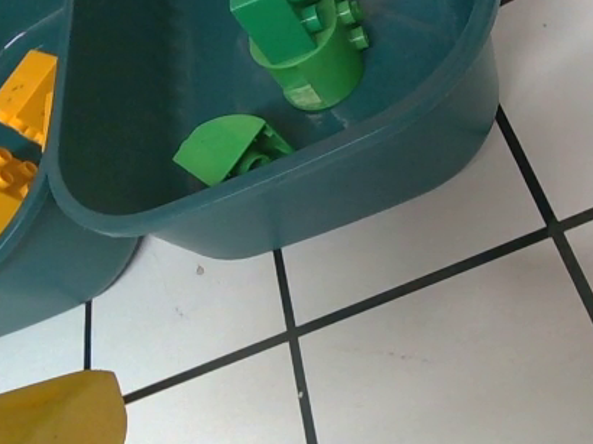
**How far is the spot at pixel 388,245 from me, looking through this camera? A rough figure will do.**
It's roughly 21cm from the lens.

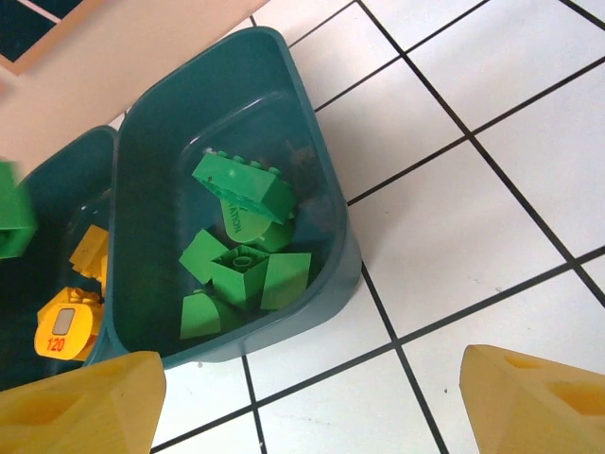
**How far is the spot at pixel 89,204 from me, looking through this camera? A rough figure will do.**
It's roughly 41cm from the lens.

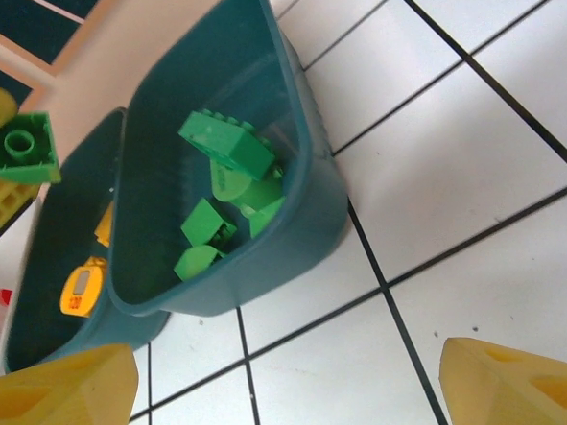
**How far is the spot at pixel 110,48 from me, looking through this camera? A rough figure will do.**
It's roughly 46cm from the lens.

